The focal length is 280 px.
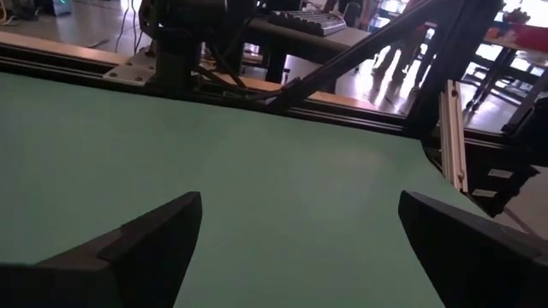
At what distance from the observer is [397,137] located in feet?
1.372

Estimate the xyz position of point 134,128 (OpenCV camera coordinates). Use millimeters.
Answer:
(-151, -29, 292)

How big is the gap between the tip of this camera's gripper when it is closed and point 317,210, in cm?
14.4

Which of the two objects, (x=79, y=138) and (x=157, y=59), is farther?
(x=157, y=59)

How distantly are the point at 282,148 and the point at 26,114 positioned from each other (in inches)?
10.34

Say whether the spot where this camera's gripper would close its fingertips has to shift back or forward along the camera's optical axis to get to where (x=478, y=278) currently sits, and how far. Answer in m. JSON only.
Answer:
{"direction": "back", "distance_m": 0.040}

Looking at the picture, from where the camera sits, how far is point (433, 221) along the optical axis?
86 millimetres

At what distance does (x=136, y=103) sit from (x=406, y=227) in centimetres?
33.0

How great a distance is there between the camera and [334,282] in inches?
7.53

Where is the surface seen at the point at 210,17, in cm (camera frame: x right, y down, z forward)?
(-8.0, -16.8, 33.2)

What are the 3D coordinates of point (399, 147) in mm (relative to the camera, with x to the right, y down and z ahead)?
(173, -13, 389)

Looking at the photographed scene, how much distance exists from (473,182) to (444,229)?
1.582 feet

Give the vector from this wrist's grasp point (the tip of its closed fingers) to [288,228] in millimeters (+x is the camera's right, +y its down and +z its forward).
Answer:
(-1, 39, 114)

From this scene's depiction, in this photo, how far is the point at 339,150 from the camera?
0.348 meters

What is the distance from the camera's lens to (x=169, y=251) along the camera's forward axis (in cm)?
8.1

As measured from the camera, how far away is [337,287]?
0.621 feet

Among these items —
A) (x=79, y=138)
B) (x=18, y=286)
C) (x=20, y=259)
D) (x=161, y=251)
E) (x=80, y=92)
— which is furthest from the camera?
(x=80, y=92)

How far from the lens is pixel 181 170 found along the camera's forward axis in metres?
0.253

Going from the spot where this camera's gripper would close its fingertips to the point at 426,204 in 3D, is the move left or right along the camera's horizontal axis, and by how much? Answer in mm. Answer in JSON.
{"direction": "right", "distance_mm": 39}

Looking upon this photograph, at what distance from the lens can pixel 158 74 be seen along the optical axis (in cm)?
36.0

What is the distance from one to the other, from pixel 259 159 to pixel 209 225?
10.2 cm

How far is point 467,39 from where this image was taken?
1.153 ft

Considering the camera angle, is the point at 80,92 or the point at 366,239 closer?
the point at 366,239

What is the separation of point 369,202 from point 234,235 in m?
0.142

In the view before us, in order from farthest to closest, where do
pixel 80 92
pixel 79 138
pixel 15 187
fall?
1. pixel 80 92
2. pixel 79 138
3. pixel 15 187

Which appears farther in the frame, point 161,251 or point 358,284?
point 358,284

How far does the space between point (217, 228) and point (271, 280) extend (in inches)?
2.19
